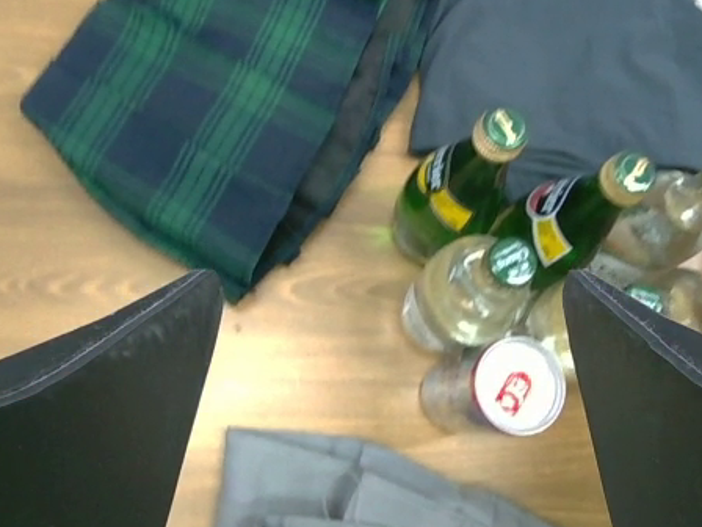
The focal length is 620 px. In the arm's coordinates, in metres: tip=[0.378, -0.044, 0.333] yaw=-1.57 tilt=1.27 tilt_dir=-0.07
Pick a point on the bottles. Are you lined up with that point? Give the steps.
Bottles: at (494, 278)
Spot straight below the gripper: (311, 396)
Error right in the image ≈ 0.081 m
Error up in the image ≈ 0.045 m
Image right, in the arm's axes = (cos(yaw), sin(yaw)) = (cos(-1.57), sin(-1.57)) = (0.001, -1.000)
Image up, in the arm's axes = (-sin(yaw), cos(yaw)) = (1.000, 0.001)
Move = error right × image right + error up × image up = 0.081 × (0.001, -1.000) + 0.045 × (1.000, 0.001) = (0.045, -0.081) m
Target = tip + move = (0.378, -0.044) + (0.045, -0.081) = (0.423, -0.125) m
Length of the move = √(0.045² + (-0.081)²) = 0.093 m
Lined up (within 0.02 m)? 0.093 ≥ 0.02, so no
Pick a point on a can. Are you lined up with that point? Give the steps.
Can: at (516, 386)
Spot straight below the gripper: (311, 396)
Error right in the image ≈ 0.103 m
Error up in the image ≈ -0.005 m
Image right, in the arm's axes = (cos(yaw), sin(yaw)) = (cos(-1.57), sin(-1.57)) = (0.001, -1.000)
Image up, in the arm's axes = (-sin(yaw), cos(yaw)) = (1.000, 0.001)
Move = error right × image right + error up × image up = 0.103 × (0.001, -1.000) + (-0.005) × (1.000, 0.001) = (-0.005, -0.103) m
Target = tip + move = (0.378, -0.044) + (-0.005, -0.103) = (0.373, -0.147) m
Length of the move = √((-0.005)² + (-0.103)²) = 0.103 m
Lined up (within 0.02 m)? 0.103 ≥ 0.02, so no
